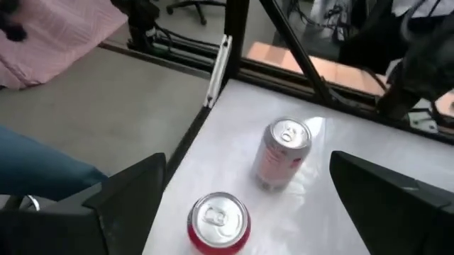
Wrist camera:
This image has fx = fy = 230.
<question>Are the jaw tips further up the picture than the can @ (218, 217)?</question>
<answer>Yes.</answer>
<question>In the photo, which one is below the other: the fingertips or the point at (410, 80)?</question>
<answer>The fingertips.</answer>
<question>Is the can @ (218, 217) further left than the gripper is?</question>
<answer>Yes.</answer>
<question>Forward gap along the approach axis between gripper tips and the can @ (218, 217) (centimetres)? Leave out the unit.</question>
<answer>8.5</answer>
